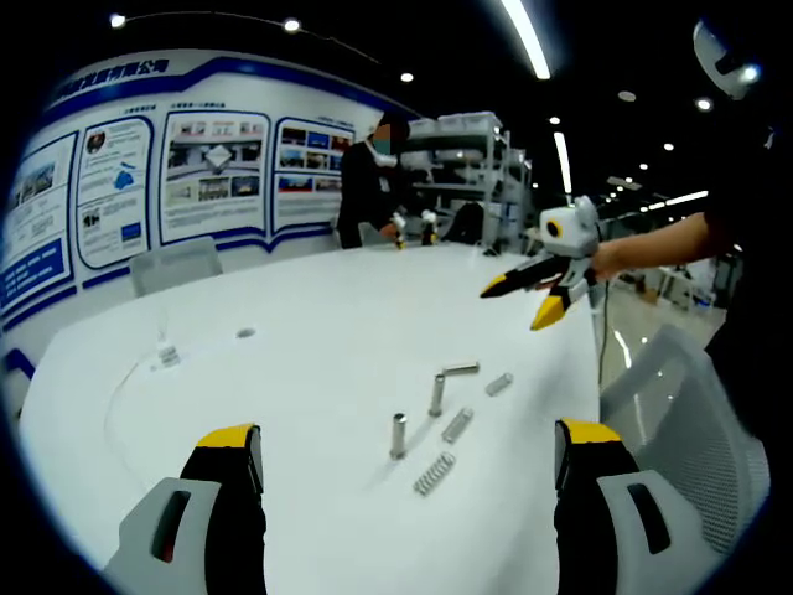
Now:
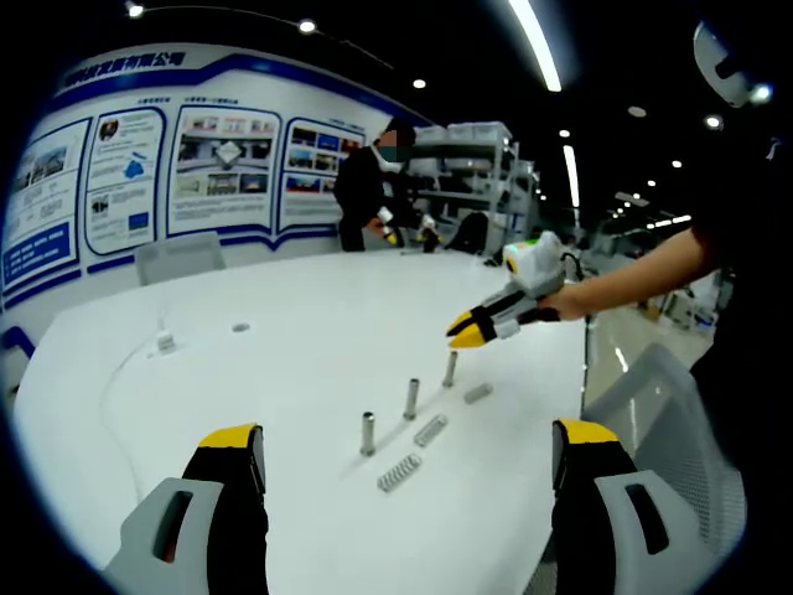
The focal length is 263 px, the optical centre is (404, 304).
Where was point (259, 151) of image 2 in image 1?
[249, 153]
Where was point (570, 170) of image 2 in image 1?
[562, 157]
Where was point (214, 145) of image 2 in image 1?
[204, 150]
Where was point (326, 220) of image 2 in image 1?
[320, 218]
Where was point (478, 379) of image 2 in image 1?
[497, 370]
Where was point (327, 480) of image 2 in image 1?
[360, 489]
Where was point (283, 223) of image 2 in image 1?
[277, 224]
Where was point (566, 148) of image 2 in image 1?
[557, 134]
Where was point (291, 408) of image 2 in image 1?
[310, 415]
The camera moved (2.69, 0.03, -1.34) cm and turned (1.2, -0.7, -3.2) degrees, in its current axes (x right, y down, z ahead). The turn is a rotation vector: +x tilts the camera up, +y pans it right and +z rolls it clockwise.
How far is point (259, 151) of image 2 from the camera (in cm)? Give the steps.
In image 1: (249, 153)
Lens distortion: too large to triangulate
Depth by eye ≈ 166.5 cm
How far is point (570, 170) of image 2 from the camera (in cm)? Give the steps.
In image 1: (562, 157)
Lens distortion: too large to triangulate
Depth by eye ≈ 378.9 cm
